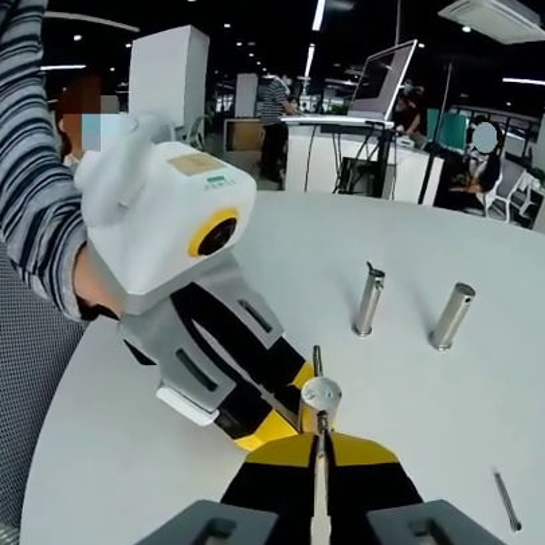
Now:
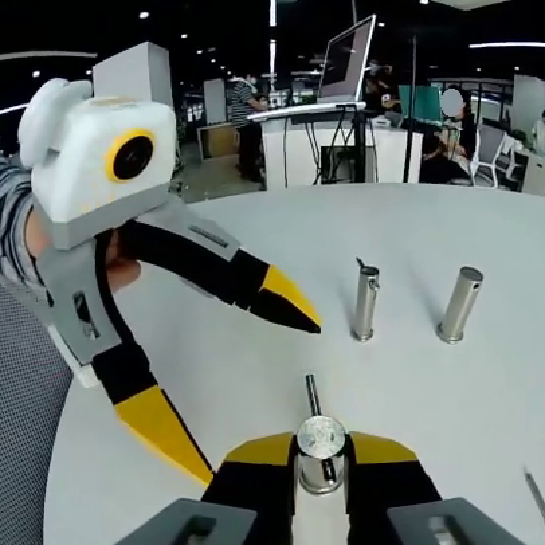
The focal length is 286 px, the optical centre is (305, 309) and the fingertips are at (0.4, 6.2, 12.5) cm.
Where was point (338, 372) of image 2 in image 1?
[337, 359]
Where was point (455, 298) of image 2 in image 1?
[448, 310]
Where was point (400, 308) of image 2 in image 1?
[398, 313]
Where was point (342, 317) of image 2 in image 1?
[346, 313]
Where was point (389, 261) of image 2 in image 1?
[395, 271]
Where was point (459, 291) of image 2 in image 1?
[452, 304]
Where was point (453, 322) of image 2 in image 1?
[443, 331]
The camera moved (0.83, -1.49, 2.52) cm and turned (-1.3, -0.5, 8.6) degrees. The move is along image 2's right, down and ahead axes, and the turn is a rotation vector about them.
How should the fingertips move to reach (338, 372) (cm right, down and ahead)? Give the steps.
Match in image 1: (337, 359)
Lens distortion: small
With the camera's turn undone = (337, 359) rotated by (1.3, 0.5, -8.6) degrees = (346, 347)
Disparity in y = 347 − 372 = -25 px
Pixels from centre = 347 − 309 = 38 px
Depth = (focal length × move down − pixels from centre × move ahead) / disparity = (286 × (-1.49) − 38 × 2.52) / (-25) = (-426.14 − 95.76) / (-25) = -521.9 / (-25) = 20.9 cm
Right of the camera = (x − centre x) × depth / focal length = (338 − 305) × 20.9 / 286 = 2.4 cm
Down from the camera = (y − centre y) × depth / focal length = (372 − 309) × 20.9 / 286 = 4.6 cm
From the fingertips = (right, down, depth) − fingertips = (2.4, 4.6, 20.9) − (0.4, 6.2, 12.5) = (2.0, -1.6, 8.4) cm
Between the fingers? no
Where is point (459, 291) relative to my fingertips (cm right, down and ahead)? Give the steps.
Match in image 1: (452, 304)
Lens distortion: too large to triangulate
Depth by eye ≈ 19.2 cm
Right of the camera ≈ 11.5 cm
Down from the camera ≈ -1.3 cm
From the fingertips = (right, down, depth) − fingertips = (11.5, -1.3, 19.2) − (0.4, 6.2, 12.5) = (11.1, -7.5, 6.7) cm
Between the fingers? no
